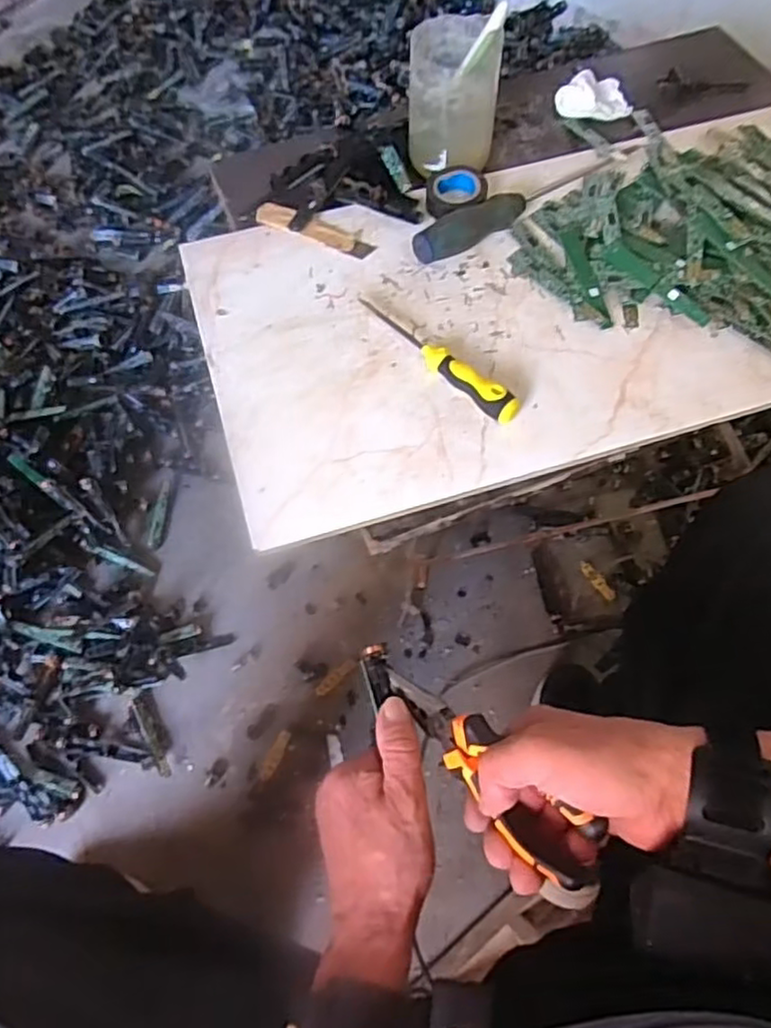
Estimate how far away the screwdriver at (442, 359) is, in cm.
49.4
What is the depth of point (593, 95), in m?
0.641
